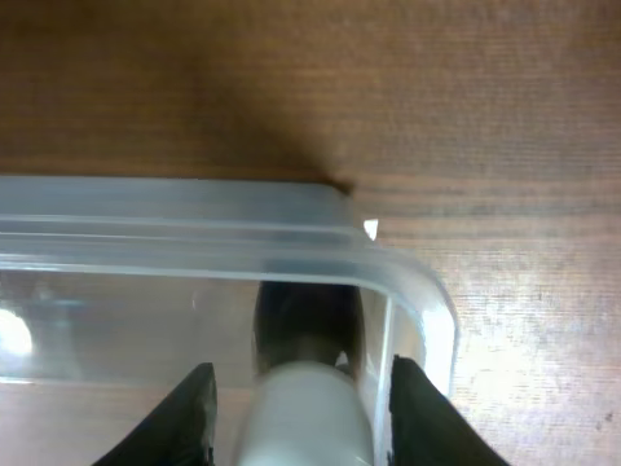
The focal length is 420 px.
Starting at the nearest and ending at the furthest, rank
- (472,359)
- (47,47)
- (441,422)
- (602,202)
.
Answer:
(441,422) < (47,47) < (602,202) < (472,359)

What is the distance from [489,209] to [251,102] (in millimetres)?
112

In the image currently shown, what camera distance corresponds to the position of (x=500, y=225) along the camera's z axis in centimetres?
18.9

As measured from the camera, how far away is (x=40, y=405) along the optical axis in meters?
0.23

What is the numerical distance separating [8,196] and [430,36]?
187 mm

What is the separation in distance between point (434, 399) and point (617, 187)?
161 mm

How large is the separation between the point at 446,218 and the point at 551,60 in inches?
2.84

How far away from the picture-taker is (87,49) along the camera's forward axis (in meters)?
0.16

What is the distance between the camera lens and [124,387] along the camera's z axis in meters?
0.22

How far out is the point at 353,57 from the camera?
0.16m

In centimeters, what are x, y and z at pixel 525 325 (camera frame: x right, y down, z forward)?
(10.4, 4.5, 20.8)

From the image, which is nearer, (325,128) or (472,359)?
(325,128)

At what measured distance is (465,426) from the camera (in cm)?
6.7

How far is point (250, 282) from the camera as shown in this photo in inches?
7.79

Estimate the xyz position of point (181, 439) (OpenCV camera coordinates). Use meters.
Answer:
(-0.021, 0.034, 0.069)

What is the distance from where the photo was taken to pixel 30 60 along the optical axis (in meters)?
0.16

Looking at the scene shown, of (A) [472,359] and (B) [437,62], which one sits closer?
(B) [437,62]

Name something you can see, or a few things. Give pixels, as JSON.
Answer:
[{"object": "dark cap", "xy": [309, 324]}]
